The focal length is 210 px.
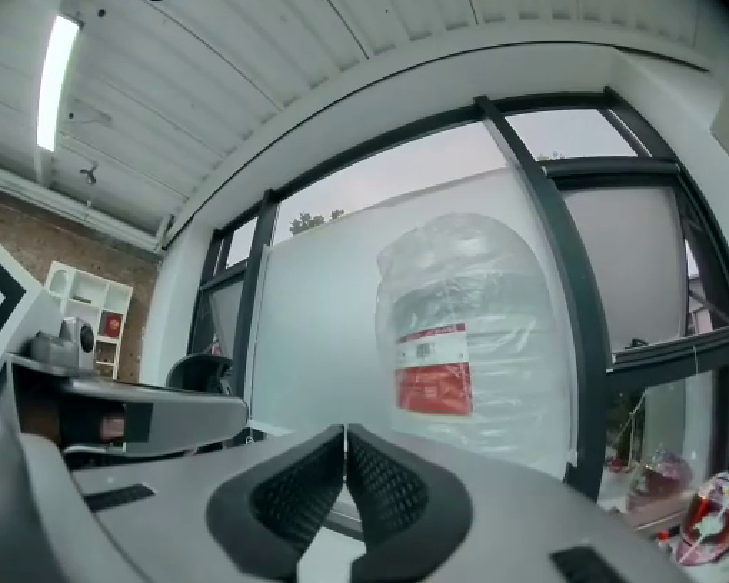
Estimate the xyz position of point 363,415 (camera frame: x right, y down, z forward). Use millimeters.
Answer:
(4, 524, 829)

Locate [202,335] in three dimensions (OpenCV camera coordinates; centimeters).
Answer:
(-146.3, 36.8, 161.1)

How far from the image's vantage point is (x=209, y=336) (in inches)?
61.34

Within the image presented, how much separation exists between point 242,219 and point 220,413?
2117 mm

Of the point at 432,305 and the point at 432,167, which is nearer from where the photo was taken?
the point at 432,305

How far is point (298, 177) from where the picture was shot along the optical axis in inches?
59.24

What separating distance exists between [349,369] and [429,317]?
75.2 centimetres

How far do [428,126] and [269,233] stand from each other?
4.278 feet

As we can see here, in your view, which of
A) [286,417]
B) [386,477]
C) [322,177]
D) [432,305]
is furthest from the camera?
[322,177]

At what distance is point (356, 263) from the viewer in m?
1.12

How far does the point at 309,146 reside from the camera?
127.4 centimetres

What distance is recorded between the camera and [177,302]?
149.9 cm

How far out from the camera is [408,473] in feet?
0.19

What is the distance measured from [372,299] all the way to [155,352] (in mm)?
1916

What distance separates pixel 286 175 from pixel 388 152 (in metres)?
0.74

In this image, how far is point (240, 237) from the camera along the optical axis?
1.79 meters

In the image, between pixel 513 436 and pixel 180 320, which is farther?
pixel 180 320

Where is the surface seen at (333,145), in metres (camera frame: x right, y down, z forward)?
(-0.183, -0.961, 1.277)

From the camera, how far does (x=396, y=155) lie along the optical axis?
129.0 cm

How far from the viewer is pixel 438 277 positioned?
0.27 metres

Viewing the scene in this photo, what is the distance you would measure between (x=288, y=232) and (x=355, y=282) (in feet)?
2.49

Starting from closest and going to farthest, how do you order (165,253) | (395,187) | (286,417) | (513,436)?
(513,436) → (286,417) → (395,187) → (165,253)

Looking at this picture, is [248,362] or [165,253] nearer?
[248,362]
